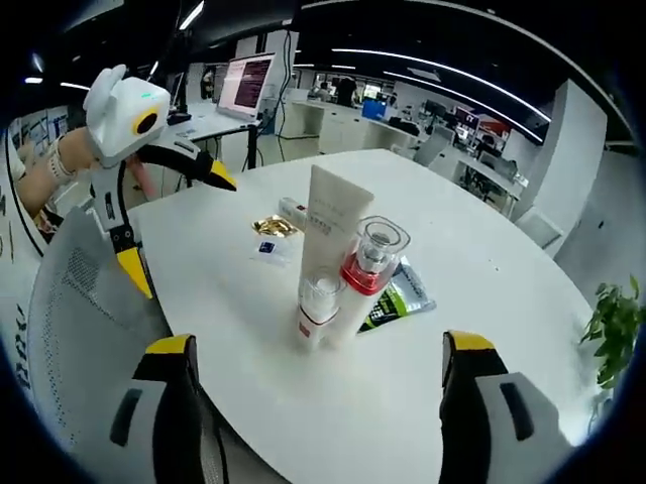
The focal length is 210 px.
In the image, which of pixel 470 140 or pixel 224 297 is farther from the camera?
pixel 470 140

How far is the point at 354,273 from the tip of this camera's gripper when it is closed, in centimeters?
5.3

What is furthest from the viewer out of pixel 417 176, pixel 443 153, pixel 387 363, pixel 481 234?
pixel 443 153

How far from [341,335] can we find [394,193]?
514mm

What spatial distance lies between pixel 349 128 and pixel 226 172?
8.684 ft

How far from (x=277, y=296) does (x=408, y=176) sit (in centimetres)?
72.7

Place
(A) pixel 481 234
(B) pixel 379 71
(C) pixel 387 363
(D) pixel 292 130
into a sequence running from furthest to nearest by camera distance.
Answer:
(B) pixel 379 71
(D) pixel 292 130
(A) pixel 481 234
(C) pixel 387 363

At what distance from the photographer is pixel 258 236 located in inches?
14.68

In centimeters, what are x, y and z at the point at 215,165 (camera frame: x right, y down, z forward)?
(-12.5, -9.2, 22.3)

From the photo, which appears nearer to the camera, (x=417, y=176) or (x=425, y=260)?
(x=425, y=260)

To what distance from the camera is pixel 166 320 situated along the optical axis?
0.722 ft

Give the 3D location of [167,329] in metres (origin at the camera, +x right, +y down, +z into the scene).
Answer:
(-0.204, 0.117, 0.214)

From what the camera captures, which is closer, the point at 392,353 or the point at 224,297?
the point at 392,353

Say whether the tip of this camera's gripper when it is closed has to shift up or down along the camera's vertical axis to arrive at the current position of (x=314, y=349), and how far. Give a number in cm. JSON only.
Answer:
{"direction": "down", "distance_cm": 7.3}

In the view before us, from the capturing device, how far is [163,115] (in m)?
0.13

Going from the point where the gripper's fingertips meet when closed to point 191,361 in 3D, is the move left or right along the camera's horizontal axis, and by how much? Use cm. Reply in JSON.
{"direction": "left", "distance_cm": 7.1}

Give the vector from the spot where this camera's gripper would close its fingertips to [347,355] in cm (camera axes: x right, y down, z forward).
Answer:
(2.3, 8.3, 10.6)

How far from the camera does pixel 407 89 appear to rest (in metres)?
4.12

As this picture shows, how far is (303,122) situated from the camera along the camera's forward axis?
10.834 feet

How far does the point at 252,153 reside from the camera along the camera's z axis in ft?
2.56

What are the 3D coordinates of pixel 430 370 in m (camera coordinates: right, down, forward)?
(0.149, 0.173, 0.221)

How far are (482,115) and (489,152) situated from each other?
2097mm

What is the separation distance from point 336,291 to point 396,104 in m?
5.91

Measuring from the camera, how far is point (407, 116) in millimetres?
4413

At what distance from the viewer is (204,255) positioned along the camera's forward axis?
317 mm

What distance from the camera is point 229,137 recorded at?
1.72 meters

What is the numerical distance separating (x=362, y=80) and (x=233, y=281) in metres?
5.84
